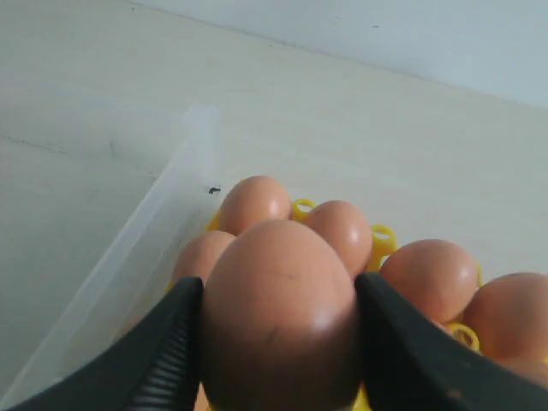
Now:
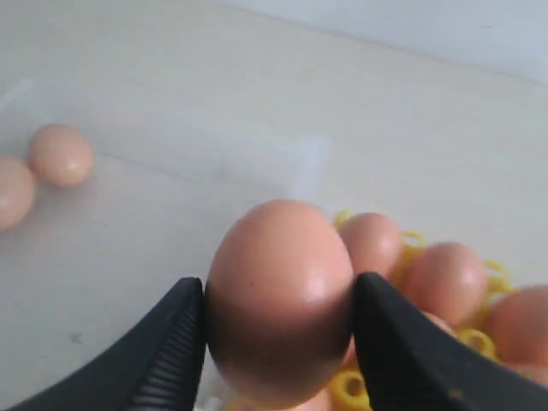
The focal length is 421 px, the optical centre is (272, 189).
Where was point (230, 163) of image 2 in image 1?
[121, 139]
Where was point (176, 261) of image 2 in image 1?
[56, 242]
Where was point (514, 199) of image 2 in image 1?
[406, 179]
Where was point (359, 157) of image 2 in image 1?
[262, 141]
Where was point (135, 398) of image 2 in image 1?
on the gripper
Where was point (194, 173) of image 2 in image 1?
[85, 153]
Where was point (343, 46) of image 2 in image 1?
[253, 41]
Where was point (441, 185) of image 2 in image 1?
[339, 166]
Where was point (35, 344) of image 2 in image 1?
out of view
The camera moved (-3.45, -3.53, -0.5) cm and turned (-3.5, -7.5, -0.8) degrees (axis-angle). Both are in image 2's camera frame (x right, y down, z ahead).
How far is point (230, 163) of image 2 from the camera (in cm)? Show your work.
Same point in image 1: (121, 139)
Lens distortion: small
Corrected for the turn = (121, 139) rotated by (3.5, 7.5, 0.8) degrees = (181, 113)
Shift in y = 113 - 163 = -50 px
Pixels from centre = 113 - 189 = -76 px
Depth = (focal length · move down - pixels from centre · move ahead) / shift = (421 · (-3.53) - (-76) · (-0.5)) / (-50) = (-1486.13 - 38) / (-50) = -1524.13 / (-50) = 30.5 cm
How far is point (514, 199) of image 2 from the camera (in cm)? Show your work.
Same point in image 1: (406, 179)
Lens distortion: small
Corrected for the turn = (406, 179) rotated by (3.5, 7.5, 0.8) degrees = (471, 154)
Shift in y = 154 - 199 = -45 px
Pixels from centre = 154 - 189 = -35 px
Depth = (focal length · move down - pixels from centre · move ahead) / shift = (421 · (-3.53) - (-35) · (-0.5)) / (-45) = (-1486.13 - 17.5) / (-45) = -1503.63 / (-45) = 33.4 cm
